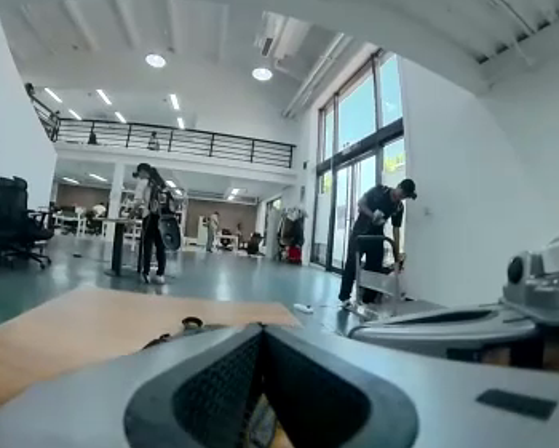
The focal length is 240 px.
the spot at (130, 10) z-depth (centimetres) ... 361.9
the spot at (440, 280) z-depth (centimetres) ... 244.5
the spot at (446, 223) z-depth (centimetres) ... 243.3
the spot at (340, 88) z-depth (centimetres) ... 527.3
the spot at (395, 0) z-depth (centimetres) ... 131.4
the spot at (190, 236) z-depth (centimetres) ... 657.5
